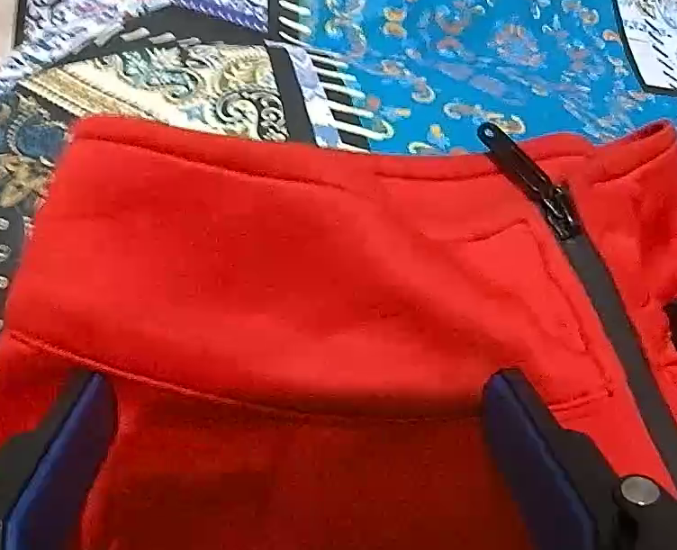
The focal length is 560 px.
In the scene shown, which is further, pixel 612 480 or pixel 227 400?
pixel 227 400

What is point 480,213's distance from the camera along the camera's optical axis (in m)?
0.128

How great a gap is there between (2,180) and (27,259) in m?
0.052

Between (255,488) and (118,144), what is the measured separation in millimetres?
72

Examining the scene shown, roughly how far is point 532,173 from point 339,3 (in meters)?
0.122

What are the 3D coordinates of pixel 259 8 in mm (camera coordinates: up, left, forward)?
(106, 30, 200)

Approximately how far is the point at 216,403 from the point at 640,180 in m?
0.125

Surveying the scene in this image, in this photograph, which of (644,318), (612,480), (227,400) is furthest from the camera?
(644,318)

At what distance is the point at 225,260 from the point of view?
99 mm

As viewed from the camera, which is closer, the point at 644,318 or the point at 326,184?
the point at 326,184

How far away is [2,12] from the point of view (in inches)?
8.39

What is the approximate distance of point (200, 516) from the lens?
9.5 cm

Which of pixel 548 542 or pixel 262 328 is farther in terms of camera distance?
pixel 262 328

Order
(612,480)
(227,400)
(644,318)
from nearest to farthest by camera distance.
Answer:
(612,480), (227,400), (644,318)

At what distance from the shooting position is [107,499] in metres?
0.093

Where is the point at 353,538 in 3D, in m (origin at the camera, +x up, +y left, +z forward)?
(-0.050, -0.004, 0.096)

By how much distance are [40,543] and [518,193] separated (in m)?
0.127

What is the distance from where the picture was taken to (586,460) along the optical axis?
0.079 m

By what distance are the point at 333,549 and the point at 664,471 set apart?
0.075m

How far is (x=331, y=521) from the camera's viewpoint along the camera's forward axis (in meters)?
0.096

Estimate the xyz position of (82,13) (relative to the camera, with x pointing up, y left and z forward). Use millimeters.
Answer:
(119, 116, 213)

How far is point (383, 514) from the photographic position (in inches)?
3.85

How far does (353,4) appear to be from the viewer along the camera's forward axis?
0.210 metres
